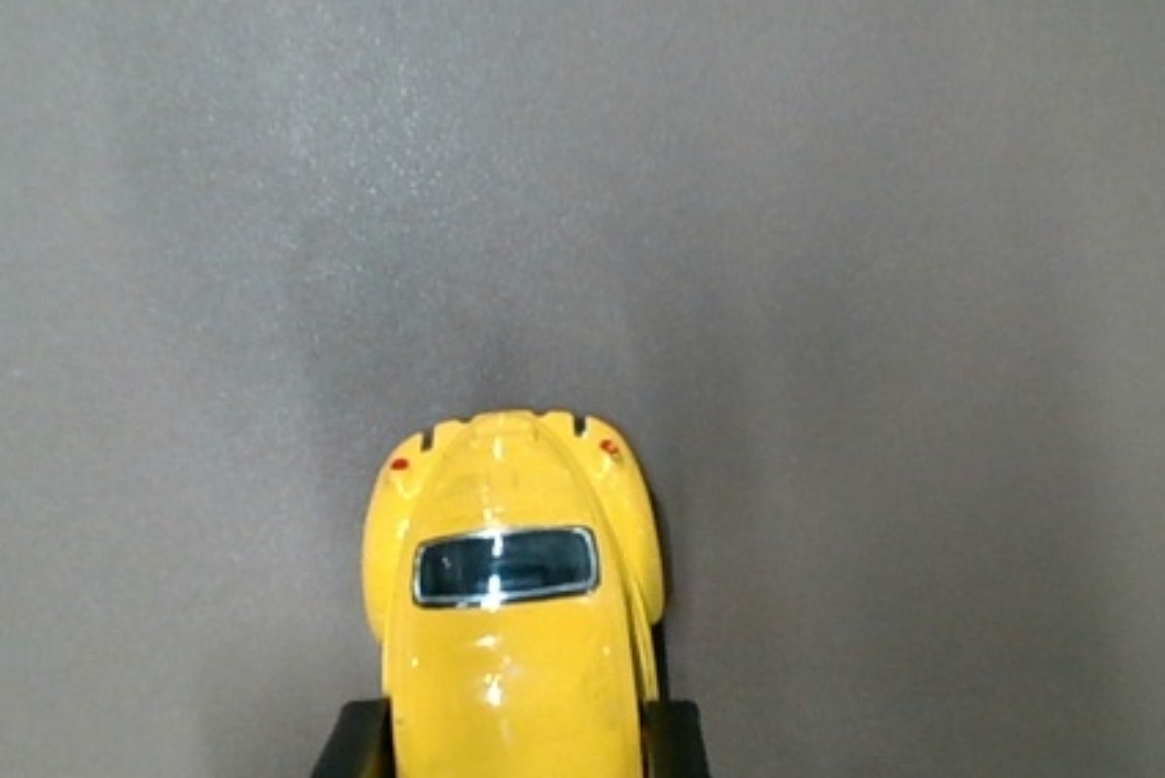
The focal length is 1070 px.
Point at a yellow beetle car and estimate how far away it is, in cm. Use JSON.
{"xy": [515, 581], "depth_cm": 15.5}
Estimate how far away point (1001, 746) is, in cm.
18.6
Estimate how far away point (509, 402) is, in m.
0.183
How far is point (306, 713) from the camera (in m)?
0.183
